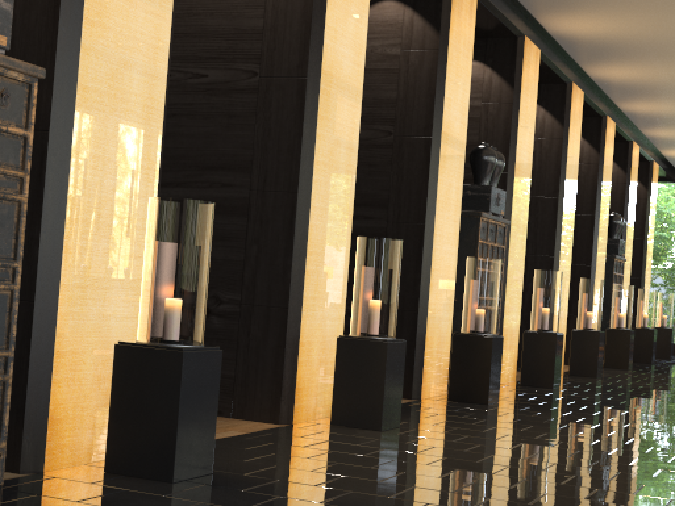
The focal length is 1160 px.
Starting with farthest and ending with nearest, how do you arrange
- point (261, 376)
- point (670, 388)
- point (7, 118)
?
1. point (670, 388)
2. point (261, 376)
3. point (7, 118)

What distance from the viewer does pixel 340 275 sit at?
29.7 feet

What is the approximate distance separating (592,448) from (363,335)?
5.99ft

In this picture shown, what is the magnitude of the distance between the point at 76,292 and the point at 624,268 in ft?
56.0

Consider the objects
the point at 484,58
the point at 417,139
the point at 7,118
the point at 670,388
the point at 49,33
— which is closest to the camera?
the point at 7,118

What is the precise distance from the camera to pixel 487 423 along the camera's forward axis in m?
9.46

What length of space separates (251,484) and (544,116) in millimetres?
11775

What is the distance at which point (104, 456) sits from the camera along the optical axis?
20.2ft

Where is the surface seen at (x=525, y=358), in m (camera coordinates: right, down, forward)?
(2.24, 1.25, 13.94)

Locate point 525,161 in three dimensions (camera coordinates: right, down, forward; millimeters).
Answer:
(2309, -1132, 14349)

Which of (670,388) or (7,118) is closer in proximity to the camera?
(7,118)

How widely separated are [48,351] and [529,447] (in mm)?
3826

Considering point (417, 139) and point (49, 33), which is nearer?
point (49, 33)

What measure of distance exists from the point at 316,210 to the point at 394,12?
351 centimetres

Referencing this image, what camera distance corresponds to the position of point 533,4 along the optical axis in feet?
43.7

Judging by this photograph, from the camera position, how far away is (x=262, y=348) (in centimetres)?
840

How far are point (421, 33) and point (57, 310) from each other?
6378 millimetres

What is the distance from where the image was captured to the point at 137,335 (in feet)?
19.4

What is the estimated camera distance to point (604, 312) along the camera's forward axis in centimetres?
2056

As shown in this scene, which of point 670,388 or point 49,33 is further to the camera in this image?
point 670,388

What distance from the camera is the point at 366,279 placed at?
27.9ft

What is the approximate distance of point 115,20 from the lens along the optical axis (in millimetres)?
6000

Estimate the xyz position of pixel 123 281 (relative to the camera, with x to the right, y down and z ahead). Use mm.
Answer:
(-1150, 155, 6225)
